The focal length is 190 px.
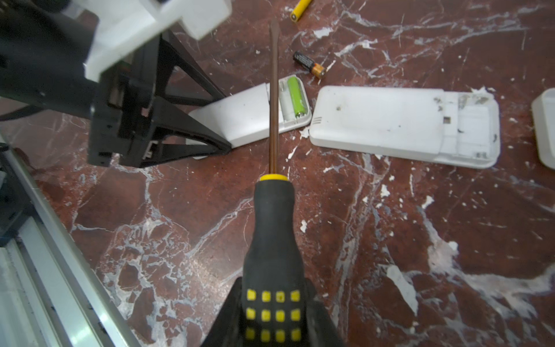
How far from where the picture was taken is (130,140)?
133 mm

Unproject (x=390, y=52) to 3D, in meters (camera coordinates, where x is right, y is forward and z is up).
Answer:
(0.119, 0.193, 0.114)

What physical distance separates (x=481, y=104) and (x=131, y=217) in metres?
0.33

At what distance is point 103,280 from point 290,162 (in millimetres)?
211

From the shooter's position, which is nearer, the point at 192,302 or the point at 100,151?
the point at 100,151

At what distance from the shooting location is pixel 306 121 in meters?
0.18

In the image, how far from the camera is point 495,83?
160 mm

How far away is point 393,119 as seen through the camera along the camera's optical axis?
152 mm

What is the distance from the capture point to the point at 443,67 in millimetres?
174

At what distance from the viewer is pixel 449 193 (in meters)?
0.14

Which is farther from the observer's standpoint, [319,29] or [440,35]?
[319,29]

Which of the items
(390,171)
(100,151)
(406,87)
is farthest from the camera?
(406,87)

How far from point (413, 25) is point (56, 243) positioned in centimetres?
44.3

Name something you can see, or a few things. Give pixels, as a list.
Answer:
- screwdriver (272, 215)

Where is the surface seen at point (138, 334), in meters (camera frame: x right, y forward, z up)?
(-0.111, 0.164, -0.126)

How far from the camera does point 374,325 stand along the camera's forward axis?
0.417 feet

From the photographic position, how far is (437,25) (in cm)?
19.0

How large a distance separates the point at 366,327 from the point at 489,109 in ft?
0.56
